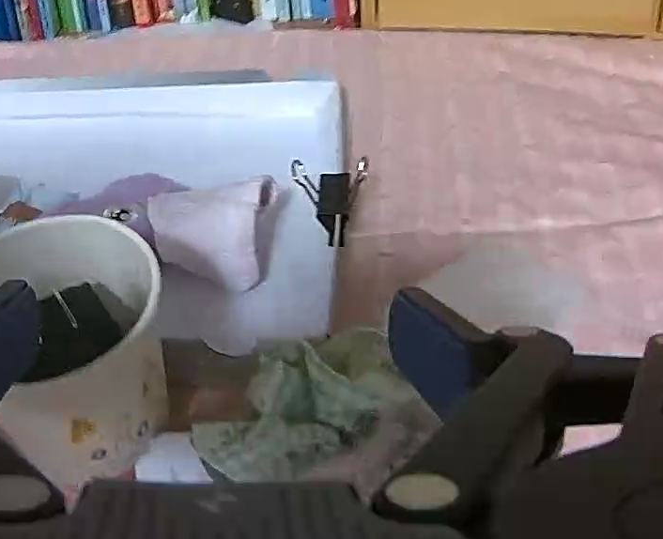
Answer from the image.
Which is nearer in depth, the spot at x=360, y=104 or the spot at x=133, y=25?
a. the spot at x=133, y=25
b. the spot at x=360, y=104
Answer:
b. the spot at x=360, y=104
Which is nearer in depth, the spot at x=528, y=177 or the spot at x=306, y=432?
a. the spot at x=528, y=177
b. the spot at x=306, y=432
Answer:
b. the spot at x=306, y=432
Which is nearer in depth, the spot at x=111, y=122 or the spot at x=594, y=253?
a. the spot at x=594, y=253
b. the spot at x=111, y=122
Answer:
a. the spot at x=594, y=253
In three-dimensional space, how far apart are the spot at x=133, y=25 and the spot at x=306, y=432?
a. 29 centimetres
b. 49 centimetres
Answer:
b. 49 centimetres
Tell me the distance from the viewpoint to the spot at x=491, y=30.
a. 78 centimetres
b. 35 centimetres
c. 52 centimetres
Answer:
c. 52 centimetres
How far is it from the spot at x=528, y=177 over to the spot at x=491, y=30?
a. 49 centimetres
b. 20 centimetres
c. 31 centimetres
Answer:
b. 20 centimetres
How far is it from the spot at x=594, y=253 over to the spot at x=111, y=122?
a. 14 centimetres
b. 31 centimetres
Answer:
b. 31 centimetres
